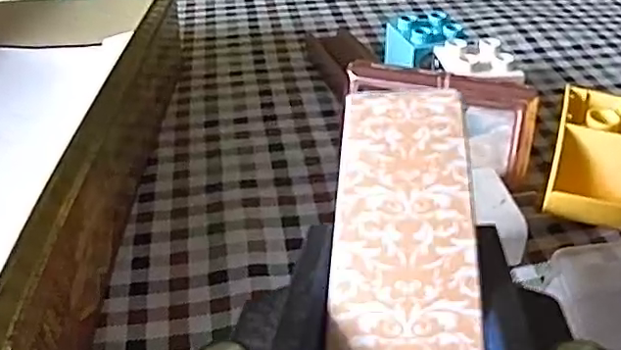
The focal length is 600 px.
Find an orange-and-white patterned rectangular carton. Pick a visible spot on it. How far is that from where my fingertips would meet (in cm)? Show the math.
Where the fingertips would meet: at (398, 248), depth ≈ 13.1 cm
Orange-and-white patterned rectangular carton: at (404, 331), depth ≈ 8.9 cm
Ahead = object depth − fingertip depth = 8.9 − 13.1 = -4.2 cm
Right of the fingertips ≈ 0.1 cm
Down from the fingertips ≈ 0.3 cm
Straight-line distance = √(ahead² + right² + down²) = √((-4.2)² + 0.1² + 0.3²) = 4.2 cm
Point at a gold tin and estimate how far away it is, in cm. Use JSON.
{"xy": [38, 319], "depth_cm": 12.2}
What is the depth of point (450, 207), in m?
0.107
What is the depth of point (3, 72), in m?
0.284
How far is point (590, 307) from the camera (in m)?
0.157
